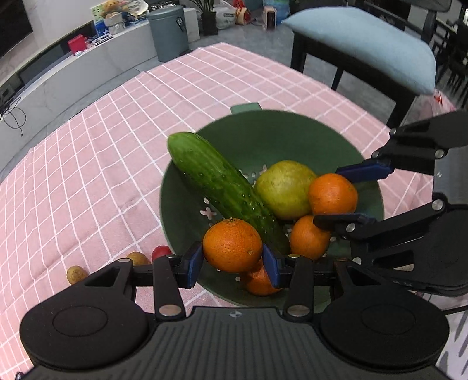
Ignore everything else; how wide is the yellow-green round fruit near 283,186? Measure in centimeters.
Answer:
5.7 centimeters.
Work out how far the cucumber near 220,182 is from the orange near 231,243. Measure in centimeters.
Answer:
5.7 centimeters.
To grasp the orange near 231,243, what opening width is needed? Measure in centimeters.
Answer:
4.0 centimeters.
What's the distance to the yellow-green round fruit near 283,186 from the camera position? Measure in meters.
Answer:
0.199 meters.
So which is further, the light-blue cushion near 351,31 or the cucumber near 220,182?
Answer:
The light-blue cushion.
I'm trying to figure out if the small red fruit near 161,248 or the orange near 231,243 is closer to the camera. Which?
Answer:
The orange.
